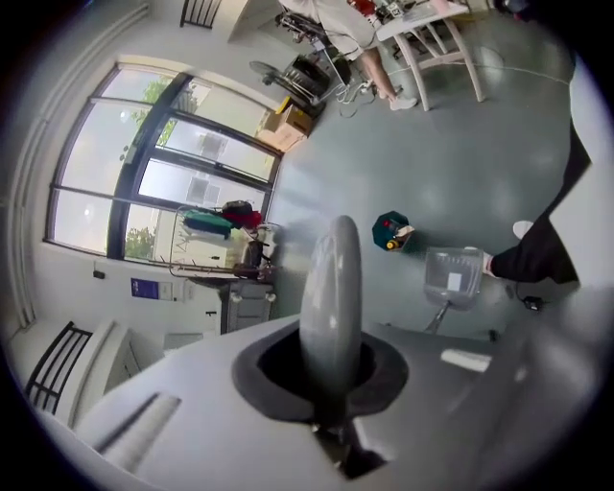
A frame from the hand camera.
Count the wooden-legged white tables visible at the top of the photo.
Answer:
one
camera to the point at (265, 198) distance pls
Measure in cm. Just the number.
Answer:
263.0
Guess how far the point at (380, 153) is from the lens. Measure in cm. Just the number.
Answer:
109.8
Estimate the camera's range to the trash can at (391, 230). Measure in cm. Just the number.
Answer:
81.7
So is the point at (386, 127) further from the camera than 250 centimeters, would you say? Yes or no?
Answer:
No
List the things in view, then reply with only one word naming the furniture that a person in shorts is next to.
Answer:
table
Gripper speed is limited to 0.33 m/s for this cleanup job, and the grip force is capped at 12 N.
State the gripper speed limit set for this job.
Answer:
0.33 m/s
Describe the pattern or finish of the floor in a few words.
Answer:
plain, smooth grey-green
